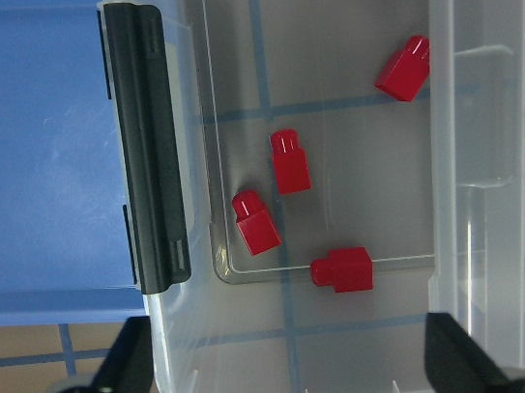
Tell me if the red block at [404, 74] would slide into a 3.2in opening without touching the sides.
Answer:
Yes
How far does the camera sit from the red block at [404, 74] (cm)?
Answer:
I'd estimate 39.6cm.
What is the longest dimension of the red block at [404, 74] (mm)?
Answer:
Roughly 59mm.
